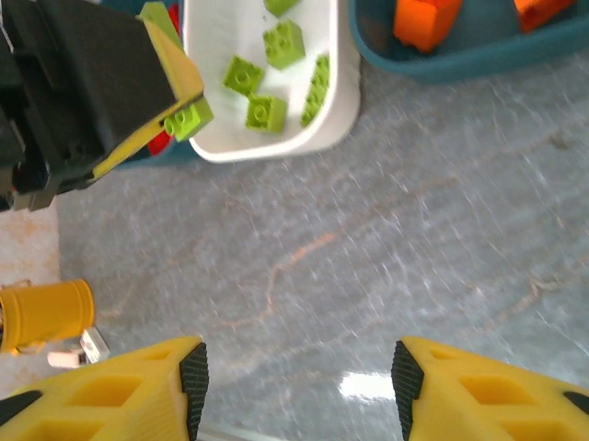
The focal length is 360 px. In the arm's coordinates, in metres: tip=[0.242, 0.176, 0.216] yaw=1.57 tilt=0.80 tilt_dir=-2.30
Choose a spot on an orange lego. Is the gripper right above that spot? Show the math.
Orange lego: pixel (424, 22)
Where the gripper would land: (471, 276)
Error right in the picture ≈ -0.019 m
Error up in the picture ≈ 0.176 m
Picture right, in the arm's axes = (cos(yaw), sin(yaw)) = (cos(1.57), sin(1.57)) = (0.001, 1.000)
Picture up, in the arm's axes = (-sin(yaw), cos(yaw)) = (-1.000, 0.001)
Move = error right × picture right + error up × picture up = -0.019 × (0.001, 1.000) + 0.176 × (-1.000, 0.001) = (-0.176, -0.019) m
Target = tip + move = (0.242, 0.176) + (-0.176, -0.019) = (0.066, 0.157) m
Distance to move = √((-0.176)² + (-0.019)²) = 0.177 m
Lined up (within 0.02 m)? 0.177 ≥ 0.02, so no
